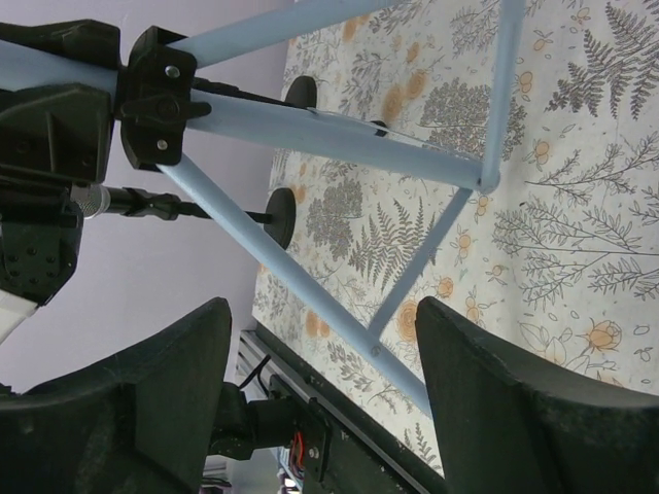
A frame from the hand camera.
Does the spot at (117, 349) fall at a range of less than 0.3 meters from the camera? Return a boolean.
false
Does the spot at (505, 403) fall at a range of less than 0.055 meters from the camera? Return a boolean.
false
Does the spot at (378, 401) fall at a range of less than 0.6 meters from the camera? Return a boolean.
true
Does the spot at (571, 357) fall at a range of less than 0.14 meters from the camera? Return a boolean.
false
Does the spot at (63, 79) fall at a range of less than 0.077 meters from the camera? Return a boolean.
false
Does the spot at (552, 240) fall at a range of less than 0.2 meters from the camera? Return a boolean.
false
